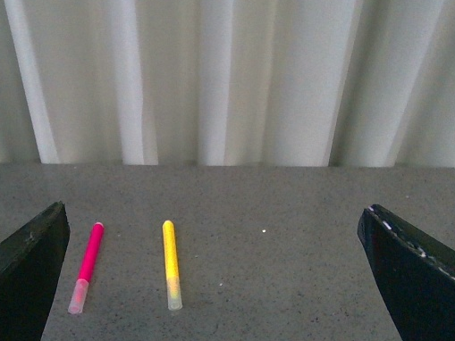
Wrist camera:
TCP lateral offset to the pink pen = 121 mm left.
wrist image vertical delta from the gripper axis to the pink pen = 288 mm down.
the pink pen observed depth = 429 mm.
